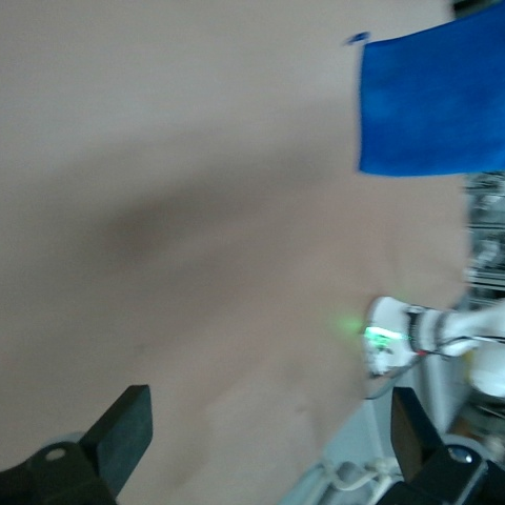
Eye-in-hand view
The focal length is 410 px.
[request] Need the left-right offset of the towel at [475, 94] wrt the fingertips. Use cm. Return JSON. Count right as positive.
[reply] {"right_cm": 19.5}
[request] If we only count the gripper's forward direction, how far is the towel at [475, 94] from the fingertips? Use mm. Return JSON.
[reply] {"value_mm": 276}
